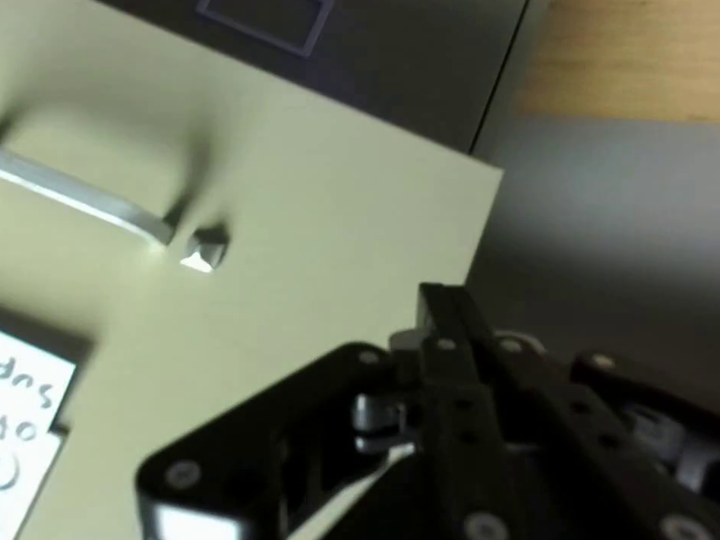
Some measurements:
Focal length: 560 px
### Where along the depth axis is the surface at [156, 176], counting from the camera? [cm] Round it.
Around 32 centimeters.

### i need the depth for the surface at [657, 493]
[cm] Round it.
Around 8 centimeters.

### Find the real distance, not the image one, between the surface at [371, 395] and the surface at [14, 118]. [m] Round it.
Around 0.30 meters.

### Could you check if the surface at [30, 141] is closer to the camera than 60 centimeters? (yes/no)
Yes.

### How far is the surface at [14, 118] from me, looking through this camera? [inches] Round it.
Around 12 inches.

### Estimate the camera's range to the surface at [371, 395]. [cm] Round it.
Around 12 centimeters.

